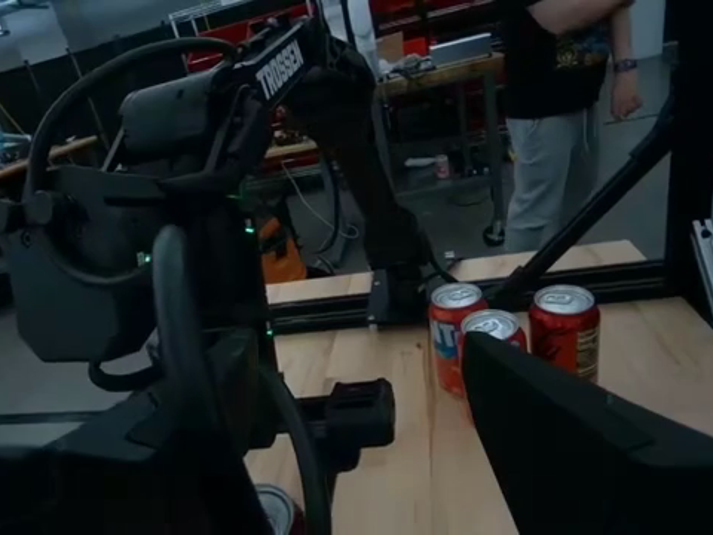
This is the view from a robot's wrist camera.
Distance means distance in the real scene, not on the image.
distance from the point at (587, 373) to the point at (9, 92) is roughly 231.8 inches
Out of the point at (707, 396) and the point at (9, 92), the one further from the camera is the point at (9, 92).
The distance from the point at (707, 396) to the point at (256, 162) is 20.2 inches.
